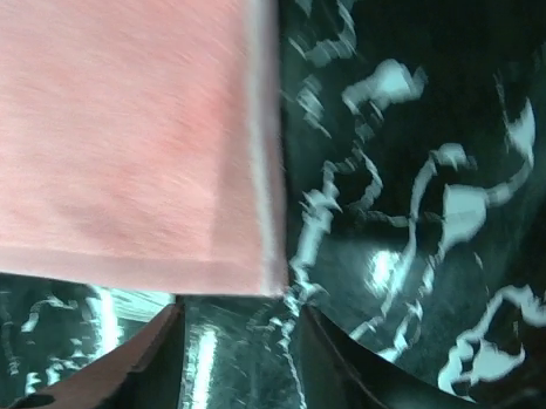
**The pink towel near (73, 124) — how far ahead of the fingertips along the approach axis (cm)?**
That'd be 7.1 centimetres.

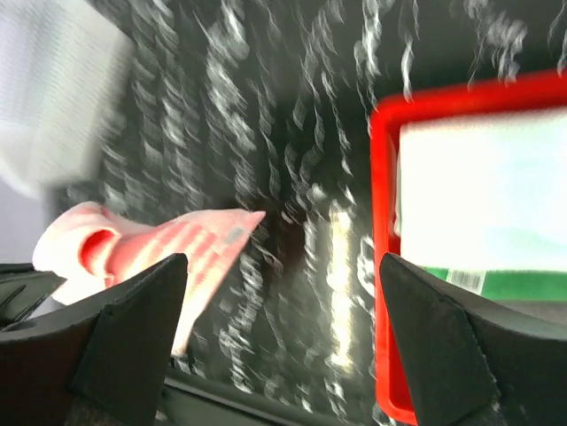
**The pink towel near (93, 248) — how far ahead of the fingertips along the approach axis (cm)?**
That'd be 10.4 centimetres.

